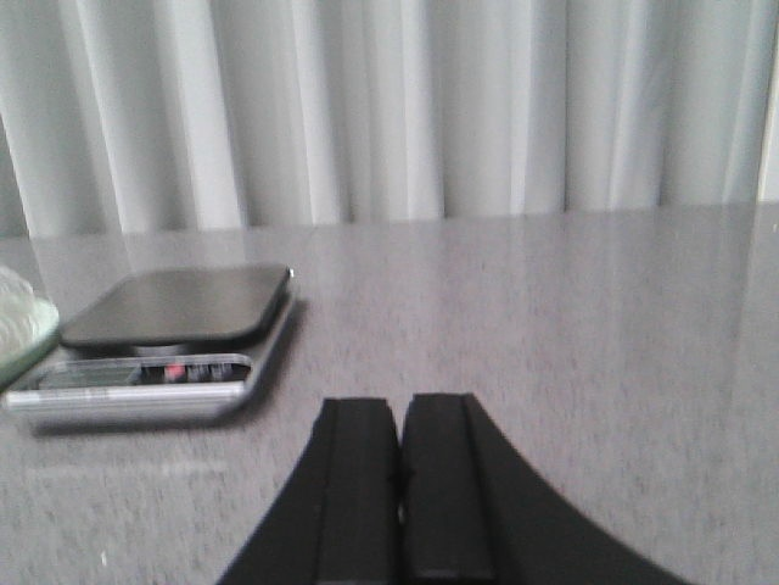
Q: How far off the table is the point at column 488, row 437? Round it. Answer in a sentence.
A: The point at column 488, row 437 is 5 inches above the table.
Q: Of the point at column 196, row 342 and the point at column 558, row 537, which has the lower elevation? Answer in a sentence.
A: Of the point at column 196, row 342 and the point at column 558, row 537, the point at column 196, row 342 is lower.
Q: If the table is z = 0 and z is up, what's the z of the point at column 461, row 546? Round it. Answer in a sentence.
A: The point at column 461, row 546 is 5 inches above the table.
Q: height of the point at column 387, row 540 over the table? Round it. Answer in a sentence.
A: Measured up from the table, the point at column 387, row 540 is at 5 inches.
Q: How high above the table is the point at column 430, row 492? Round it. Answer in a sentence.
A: Measured up from the table, the point at column 430, row 492 is at 5 inches.
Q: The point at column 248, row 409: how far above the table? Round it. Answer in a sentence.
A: The point at column 248, row 409 is 0 inches above the table.
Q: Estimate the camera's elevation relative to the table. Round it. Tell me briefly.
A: The lens's height over the table is 8 inches.
